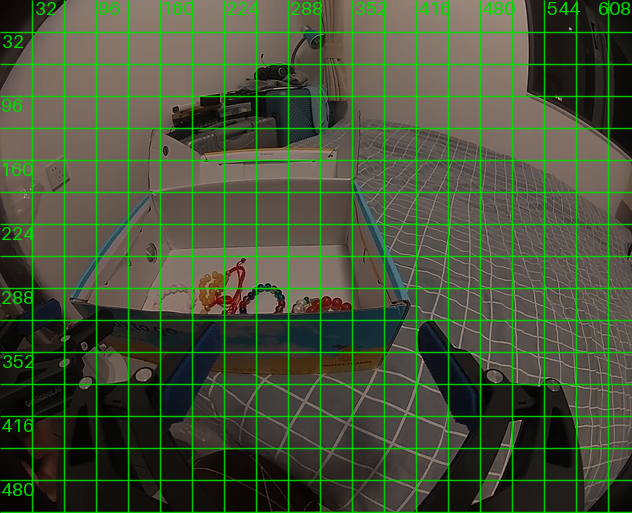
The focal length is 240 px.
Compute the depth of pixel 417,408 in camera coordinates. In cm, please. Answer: about 20.4 centimetres
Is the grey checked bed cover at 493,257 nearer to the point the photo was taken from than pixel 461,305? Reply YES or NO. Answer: NO
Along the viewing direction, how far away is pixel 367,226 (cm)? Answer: about 26.4 centimetres
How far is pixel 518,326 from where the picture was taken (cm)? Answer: about 27.3 centimetres
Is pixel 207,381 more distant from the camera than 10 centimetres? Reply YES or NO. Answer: YES
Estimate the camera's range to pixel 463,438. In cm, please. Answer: about 17.1 centimetres
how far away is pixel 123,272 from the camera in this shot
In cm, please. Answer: about 25.4 centimetres
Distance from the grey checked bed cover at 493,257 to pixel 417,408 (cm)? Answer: about 35.2 centimetres
